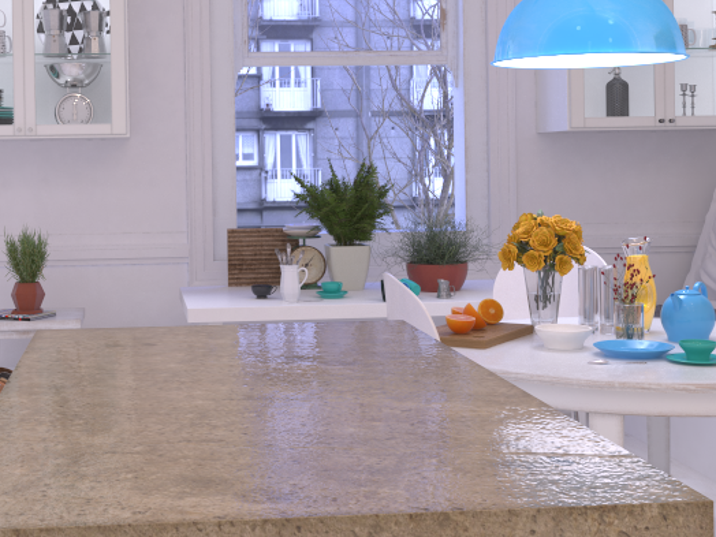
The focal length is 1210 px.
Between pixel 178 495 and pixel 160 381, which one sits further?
pixel 160 381

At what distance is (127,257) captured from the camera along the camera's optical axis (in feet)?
16.9

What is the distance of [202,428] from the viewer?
1.33 meters

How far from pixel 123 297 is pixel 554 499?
427 centimetres

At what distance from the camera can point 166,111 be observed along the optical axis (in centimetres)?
514

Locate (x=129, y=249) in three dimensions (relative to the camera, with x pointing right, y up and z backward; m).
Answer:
(-0.98, 0.08, -5.14)

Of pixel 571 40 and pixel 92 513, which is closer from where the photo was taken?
pixel 92 513

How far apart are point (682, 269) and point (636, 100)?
3.02ft

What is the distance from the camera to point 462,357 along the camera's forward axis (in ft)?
5.92

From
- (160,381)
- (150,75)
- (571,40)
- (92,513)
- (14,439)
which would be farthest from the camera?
(150,75)

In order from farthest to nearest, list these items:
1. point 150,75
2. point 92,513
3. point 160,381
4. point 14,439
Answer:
point 150,75
point 160,381
point 14,439
point 92,513

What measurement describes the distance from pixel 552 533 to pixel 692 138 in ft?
15.7

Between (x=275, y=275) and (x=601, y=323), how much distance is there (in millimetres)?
1779

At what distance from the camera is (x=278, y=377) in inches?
64.4

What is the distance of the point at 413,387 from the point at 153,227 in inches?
147

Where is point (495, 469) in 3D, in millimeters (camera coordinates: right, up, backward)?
(126, -185, -1167)

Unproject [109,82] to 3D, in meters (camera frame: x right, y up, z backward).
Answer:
(-0.98, 0.73, -4.70)

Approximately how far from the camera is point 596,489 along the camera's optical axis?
1.10m

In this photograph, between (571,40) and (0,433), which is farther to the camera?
(571,40)

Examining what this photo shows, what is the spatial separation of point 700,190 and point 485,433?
455 cm

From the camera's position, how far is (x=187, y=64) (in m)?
5.13

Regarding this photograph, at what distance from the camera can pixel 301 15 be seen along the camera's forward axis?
536 cm

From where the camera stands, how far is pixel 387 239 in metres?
5.41
